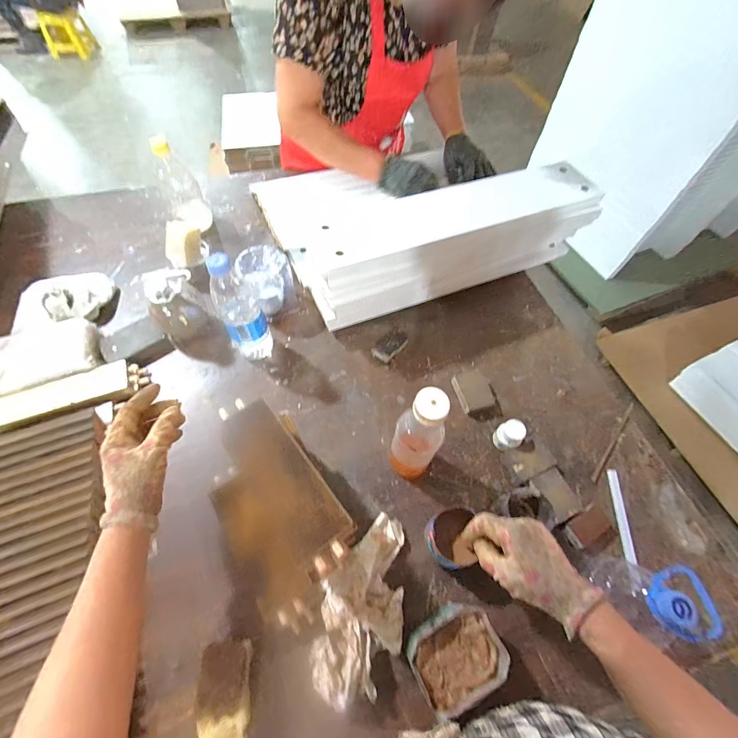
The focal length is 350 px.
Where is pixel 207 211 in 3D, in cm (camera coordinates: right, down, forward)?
(-37.0, -36.2, 81.0)

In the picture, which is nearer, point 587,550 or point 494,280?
point 587,550

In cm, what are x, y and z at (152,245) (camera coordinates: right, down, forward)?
(-47.4, -27.0, 77.5)

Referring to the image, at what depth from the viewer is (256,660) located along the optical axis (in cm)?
43.1

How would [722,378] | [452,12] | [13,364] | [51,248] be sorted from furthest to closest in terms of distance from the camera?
[722,378], [51,248], [452,12], [13,364]

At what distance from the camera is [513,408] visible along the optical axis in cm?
62.1

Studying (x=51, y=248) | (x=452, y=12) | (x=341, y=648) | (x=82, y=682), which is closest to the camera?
(x=82, y=682)

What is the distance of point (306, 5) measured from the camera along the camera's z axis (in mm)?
596

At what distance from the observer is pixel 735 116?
1081 mm

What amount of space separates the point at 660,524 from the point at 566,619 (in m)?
0.315

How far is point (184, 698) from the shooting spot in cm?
41.0

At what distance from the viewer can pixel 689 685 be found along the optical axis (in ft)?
0.991

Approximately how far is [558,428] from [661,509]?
0.177 metres

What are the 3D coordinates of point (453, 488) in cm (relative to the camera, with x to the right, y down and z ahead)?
(13.0, 18.4, 54.4)

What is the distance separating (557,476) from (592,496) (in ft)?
0.217

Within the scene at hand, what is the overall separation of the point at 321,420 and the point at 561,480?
0.383 m

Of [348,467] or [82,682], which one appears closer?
[82,682]

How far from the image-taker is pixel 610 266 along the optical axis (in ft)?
5.530

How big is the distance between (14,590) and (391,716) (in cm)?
47.8

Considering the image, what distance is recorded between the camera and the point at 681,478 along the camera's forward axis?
49.12 inches

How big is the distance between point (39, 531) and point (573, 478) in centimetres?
76.4

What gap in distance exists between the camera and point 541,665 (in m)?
0.441
